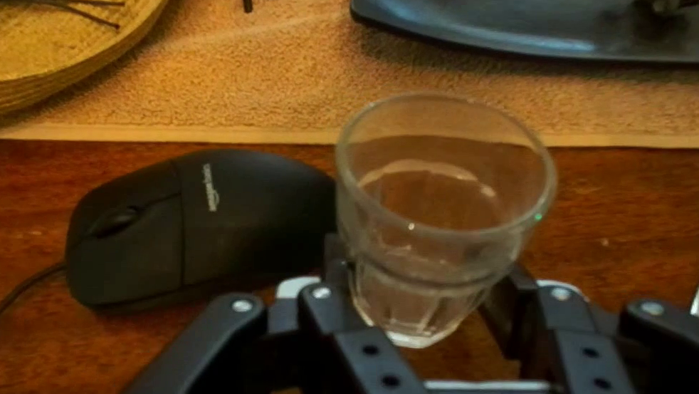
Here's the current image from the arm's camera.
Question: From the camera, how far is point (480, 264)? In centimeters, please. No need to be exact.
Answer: 12 cm

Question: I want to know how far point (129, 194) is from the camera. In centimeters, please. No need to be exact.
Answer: 19 cm

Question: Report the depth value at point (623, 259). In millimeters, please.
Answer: 206 mm

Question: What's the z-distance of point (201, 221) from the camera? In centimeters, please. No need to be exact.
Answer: 18 cm

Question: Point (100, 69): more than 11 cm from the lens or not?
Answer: yes

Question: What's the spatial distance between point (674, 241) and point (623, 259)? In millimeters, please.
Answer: 23 mm

